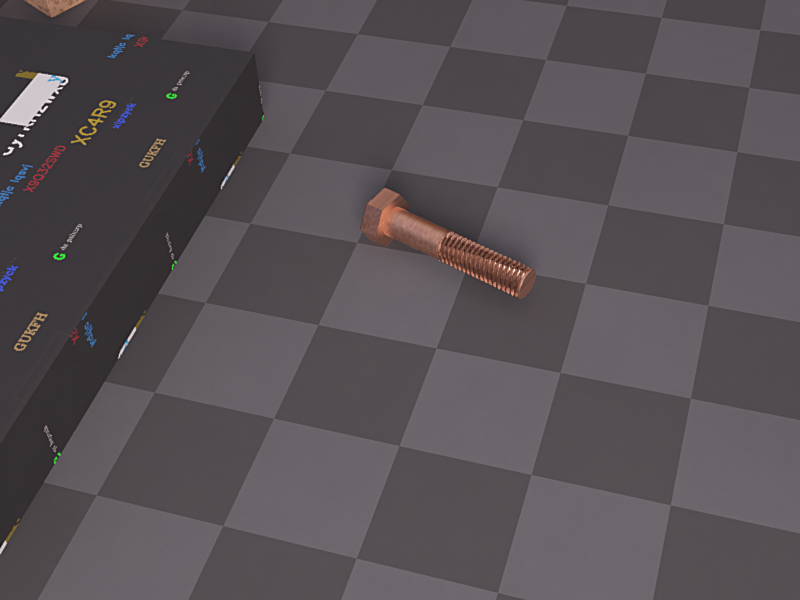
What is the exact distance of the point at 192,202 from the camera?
31.6 centimetres

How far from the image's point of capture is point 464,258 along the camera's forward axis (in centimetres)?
29.8

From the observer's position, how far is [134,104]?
1.056ft

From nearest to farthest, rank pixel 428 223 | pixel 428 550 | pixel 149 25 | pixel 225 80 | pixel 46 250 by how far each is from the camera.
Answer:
pixel 428 550
pixel 46 250
pixel 428 223
pixel 225 80
pixel 149 25

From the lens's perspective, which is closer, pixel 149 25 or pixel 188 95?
pixel 188 95

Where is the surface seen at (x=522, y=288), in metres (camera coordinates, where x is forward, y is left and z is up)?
(0.292, -0.029, 0.003)

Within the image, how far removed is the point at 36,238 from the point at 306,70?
0.369 ft

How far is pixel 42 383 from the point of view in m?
0.259

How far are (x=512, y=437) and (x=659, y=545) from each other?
0.040 meters

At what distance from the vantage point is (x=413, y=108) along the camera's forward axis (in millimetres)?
353

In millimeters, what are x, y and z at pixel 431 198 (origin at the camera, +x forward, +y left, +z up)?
(326, -8, 27)

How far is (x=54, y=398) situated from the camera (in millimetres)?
265

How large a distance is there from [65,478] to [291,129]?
0.126 meters

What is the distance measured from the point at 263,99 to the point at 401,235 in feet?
0.259

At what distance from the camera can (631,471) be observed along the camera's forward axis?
0.863ft

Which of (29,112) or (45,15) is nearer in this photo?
(29,112)

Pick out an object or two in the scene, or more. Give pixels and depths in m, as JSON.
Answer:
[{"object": "bolt", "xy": [442, 244], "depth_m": 0.301}]

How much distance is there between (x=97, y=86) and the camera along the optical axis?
0.328m
